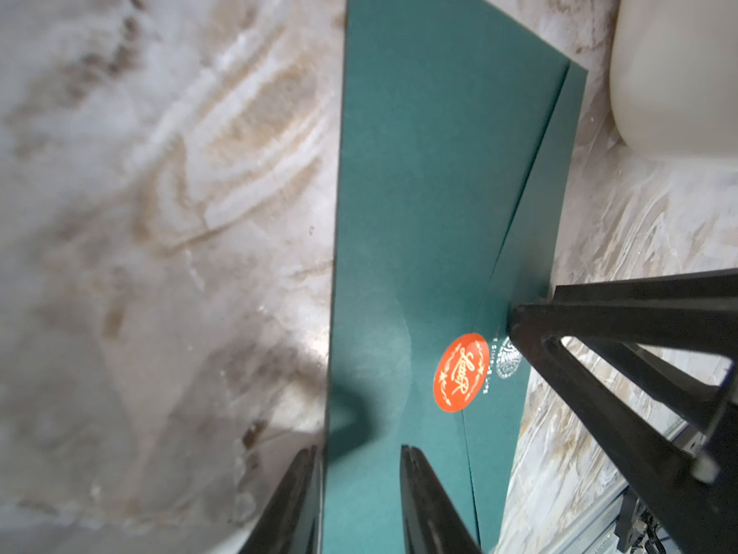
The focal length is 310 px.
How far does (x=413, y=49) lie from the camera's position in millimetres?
86

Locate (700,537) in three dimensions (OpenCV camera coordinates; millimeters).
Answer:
(80, 59, 75)

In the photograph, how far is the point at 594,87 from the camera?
0.14 meters

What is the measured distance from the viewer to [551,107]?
122 millimetres

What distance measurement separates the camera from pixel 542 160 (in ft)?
0.41

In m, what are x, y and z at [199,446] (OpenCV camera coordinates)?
(-0.042, 0.040, 0.076)

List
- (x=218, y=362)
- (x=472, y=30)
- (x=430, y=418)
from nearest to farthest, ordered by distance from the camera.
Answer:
1. (x=218, y=362)
2. (x=472, y=30)
3. (x=430, y=418)

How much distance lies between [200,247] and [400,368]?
71 millimetres

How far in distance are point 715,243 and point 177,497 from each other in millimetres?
411

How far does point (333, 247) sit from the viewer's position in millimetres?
85

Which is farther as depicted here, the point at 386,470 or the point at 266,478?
the point at 386,470

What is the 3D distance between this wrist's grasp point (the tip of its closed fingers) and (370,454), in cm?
1.3

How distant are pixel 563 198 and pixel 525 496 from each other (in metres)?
0.16

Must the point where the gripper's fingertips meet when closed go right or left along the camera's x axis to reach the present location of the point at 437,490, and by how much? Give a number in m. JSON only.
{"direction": "right", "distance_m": 0.018}

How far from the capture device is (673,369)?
0.416ft

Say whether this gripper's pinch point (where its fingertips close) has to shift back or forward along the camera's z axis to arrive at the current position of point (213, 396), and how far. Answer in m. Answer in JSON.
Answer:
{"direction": "back", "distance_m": 0.018}

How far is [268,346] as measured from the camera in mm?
80

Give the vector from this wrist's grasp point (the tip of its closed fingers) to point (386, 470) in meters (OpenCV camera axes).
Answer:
(0.008, 0.013, 0.017)

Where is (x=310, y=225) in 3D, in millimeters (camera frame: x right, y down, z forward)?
(-15, -12, 81)

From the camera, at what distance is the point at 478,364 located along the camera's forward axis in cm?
12.9

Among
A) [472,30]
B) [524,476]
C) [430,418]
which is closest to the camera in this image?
[472,30]

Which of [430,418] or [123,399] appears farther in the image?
[430,418]

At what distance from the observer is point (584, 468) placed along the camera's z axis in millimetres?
220

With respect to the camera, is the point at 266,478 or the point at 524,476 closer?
the point at 266,478

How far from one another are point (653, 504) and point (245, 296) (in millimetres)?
120

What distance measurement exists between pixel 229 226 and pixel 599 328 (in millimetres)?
110
